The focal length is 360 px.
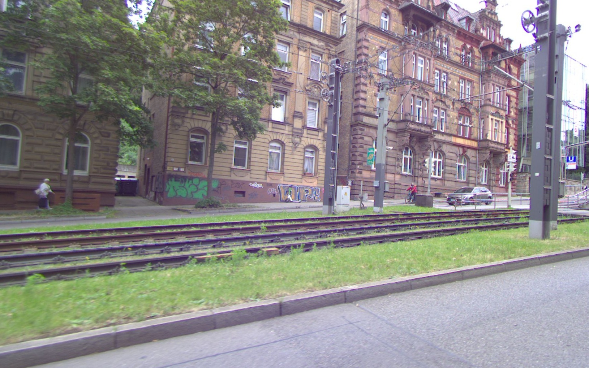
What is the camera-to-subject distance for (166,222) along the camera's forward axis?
451 inches

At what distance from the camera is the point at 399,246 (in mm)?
6986

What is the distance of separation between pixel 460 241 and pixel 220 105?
14.0m

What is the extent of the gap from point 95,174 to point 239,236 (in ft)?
49.4

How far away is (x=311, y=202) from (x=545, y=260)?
61.2 ft

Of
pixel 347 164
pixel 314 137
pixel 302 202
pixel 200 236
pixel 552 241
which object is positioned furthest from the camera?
pixel 347 164

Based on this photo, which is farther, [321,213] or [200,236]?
[321,213]

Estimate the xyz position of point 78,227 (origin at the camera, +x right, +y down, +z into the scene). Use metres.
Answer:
(-6.21, 1.19, 10.34)

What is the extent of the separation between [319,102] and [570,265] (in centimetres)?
2287

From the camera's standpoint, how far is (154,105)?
26.4 meters

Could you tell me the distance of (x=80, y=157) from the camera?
1967cm

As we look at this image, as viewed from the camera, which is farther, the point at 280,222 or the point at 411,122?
the point at 411,122

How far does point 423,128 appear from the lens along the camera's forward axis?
1285 inches

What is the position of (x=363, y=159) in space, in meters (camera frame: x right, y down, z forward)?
(5.87, -2.01, 30.21)

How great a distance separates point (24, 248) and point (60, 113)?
1024 centimetres

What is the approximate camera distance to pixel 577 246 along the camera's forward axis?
730cm

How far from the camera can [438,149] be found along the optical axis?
35870 millimetres

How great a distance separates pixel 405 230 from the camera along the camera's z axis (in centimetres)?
938

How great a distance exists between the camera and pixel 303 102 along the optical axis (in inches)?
1059

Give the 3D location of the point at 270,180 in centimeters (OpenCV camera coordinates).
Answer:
(-172, -26, 2548)

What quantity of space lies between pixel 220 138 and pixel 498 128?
3233 centimetres

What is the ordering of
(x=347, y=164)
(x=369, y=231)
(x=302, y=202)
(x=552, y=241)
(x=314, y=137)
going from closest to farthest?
1. (x=552, y=241)
2. (x=369, y=231)
3. (x=302, y=202)
4. (x=314, y=137)
5. (x=347, y=164)
